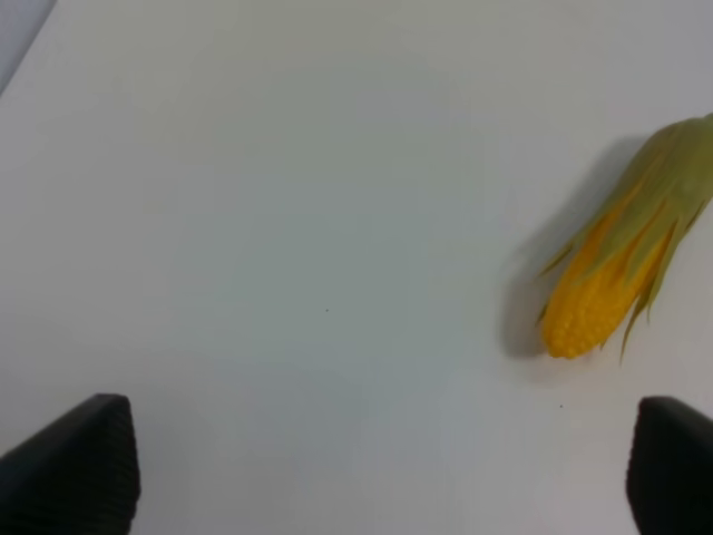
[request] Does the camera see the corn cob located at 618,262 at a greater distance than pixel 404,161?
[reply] No.
